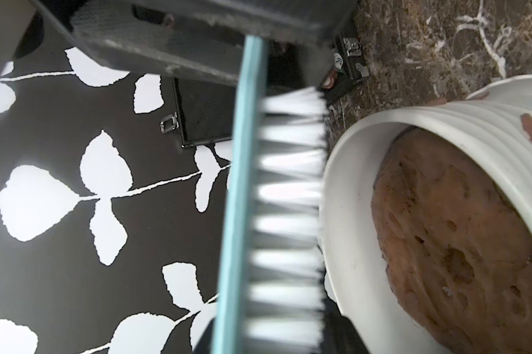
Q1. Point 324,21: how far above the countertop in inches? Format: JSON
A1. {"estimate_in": 11.2}

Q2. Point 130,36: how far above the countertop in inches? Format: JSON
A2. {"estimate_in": 12.6}

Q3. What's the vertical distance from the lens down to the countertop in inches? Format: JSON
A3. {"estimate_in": 12.8}

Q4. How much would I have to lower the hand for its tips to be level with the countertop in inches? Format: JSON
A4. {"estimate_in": 11.5}

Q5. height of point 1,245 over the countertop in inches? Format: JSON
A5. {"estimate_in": 19.9}

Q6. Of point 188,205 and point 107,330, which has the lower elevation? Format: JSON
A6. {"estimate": "point 188,205"}

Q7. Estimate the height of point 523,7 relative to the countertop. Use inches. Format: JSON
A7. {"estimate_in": 0.0}

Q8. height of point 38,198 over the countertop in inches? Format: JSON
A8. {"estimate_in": 18.0}

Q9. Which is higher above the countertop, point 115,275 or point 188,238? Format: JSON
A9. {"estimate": "point 115,275"}

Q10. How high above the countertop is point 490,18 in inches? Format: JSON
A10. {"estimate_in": 0.0}

